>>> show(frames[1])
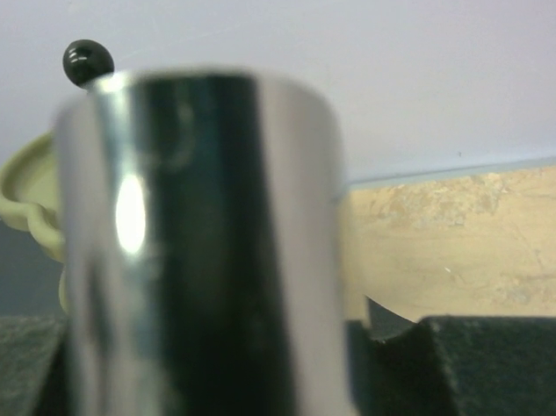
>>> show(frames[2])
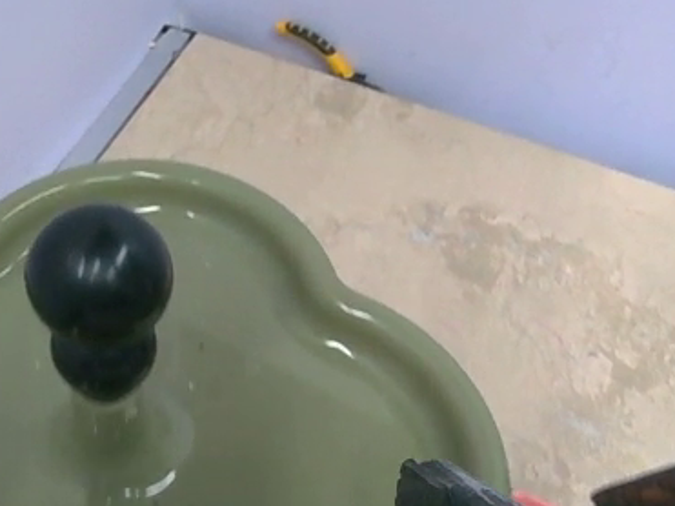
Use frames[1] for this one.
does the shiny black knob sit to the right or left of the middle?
left
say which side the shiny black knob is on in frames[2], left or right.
left
